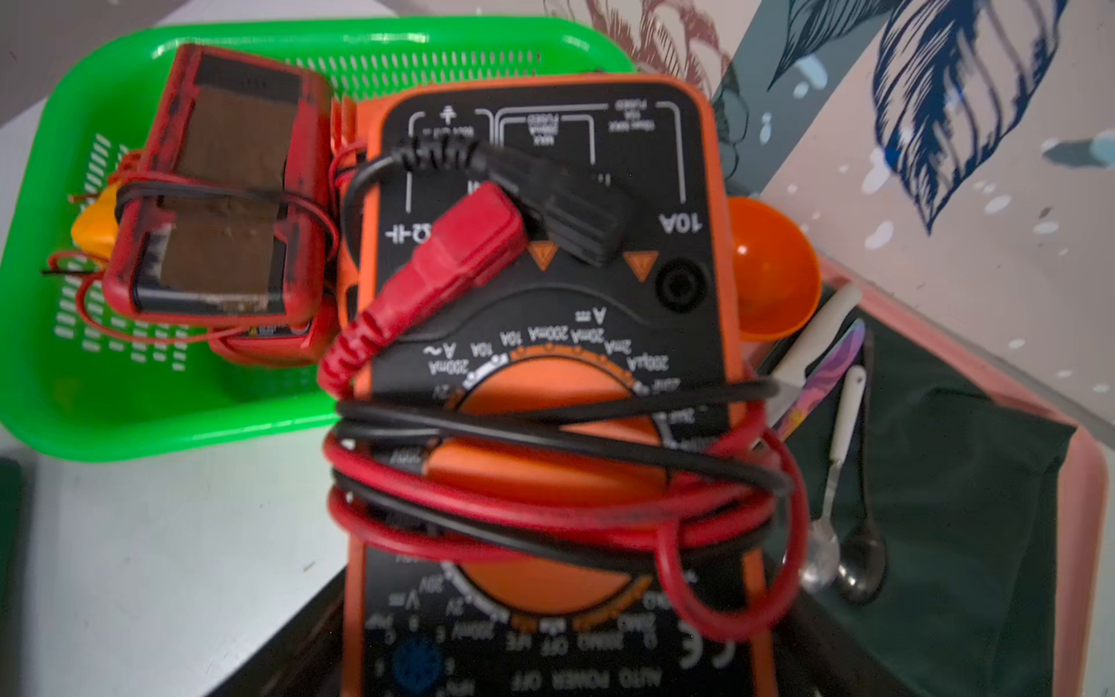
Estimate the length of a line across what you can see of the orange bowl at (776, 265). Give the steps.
Real span: about 10.6 cm
Edges: (771, 207), (784, 337)
Span in pixels = sqrt((784 - 771)^2 + (337 - 207)^2) = 131 px
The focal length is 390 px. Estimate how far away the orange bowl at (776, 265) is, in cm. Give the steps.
Distance from the camera = focal length * real span / span in pixels = 390 * 10.6 / 131 = 31.6 cm
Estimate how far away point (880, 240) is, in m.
0.379
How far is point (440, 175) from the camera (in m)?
0.076
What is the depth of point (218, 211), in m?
0.208
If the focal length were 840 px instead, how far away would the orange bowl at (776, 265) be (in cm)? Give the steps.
Distance from the camera = focal length * real span / span in pixels = 840 * 10.6 / 131 = 68.0 cm
